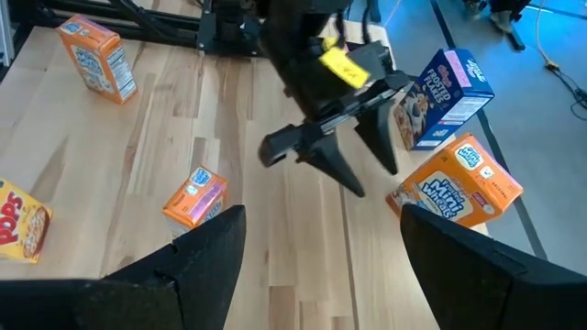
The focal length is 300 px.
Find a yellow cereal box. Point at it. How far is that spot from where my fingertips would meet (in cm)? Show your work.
Where the fingertips would meet: pixel (328, 216), depth ~ 10.9 cm
Yellow cereal box: pixel (25, 215), depth ~ 35.6 cm
Ahead = object depth - fingertip depth = 35.6 - 10.9 = 24.7 cm
Right of the fingertips ~ -34.4 cm
Down from the fingertips ~ 4.2 cm
Distance = sqrt(ahead**2 + right**2 + down**2) = sqrt(24.7**2 + (-34.4)**2 + 4.2**2) = 42.6 cm
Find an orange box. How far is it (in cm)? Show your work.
Location: (459, 186)
Opposite edges: (424, 163), (480, 223)
Apparent size = sqrt((480 - 424)**2 + (223 - 163)**2) = 82 px
Real size ~ 7.6 cm
Distance = focal length * real size / apparent size = 300 * 7.6 / 82 = 27.8 cm
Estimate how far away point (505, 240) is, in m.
1.617
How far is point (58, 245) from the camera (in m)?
0.397
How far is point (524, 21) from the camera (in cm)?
291.1
